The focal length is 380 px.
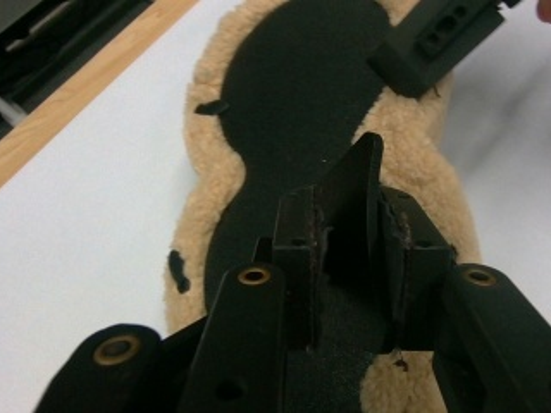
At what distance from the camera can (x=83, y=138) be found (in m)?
0.31

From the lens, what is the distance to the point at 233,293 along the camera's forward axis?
0.07 meters

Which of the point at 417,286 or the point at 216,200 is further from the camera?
the point at 216,200

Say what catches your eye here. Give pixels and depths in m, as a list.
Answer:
- insole (290,104): 0.170 m

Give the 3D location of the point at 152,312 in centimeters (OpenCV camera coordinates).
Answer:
(-6.8, 5.9, 21.5)

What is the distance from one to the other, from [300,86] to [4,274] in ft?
0.78

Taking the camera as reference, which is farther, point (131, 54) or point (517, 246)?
point (131, 54)

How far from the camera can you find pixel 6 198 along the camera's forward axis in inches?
12.05

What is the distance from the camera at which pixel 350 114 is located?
6.20 inches

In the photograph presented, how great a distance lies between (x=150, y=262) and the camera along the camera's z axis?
0.23 m

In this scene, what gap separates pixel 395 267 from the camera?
0.258ft

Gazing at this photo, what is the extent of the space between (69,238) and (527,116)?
29.6 centimetres

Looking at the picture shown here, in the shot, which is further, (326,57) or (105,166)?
(105,166)

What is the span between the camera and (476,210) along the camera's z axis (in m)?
0.18

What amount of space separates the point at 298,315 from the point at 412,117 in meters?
0.10

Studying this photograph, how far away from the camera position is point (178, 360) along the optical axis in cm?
6.6

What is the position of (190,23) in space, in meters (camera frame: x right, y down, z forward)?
(-0.077, -0.168, 0.349)

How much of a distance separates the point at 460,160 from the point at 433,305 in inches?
5.89
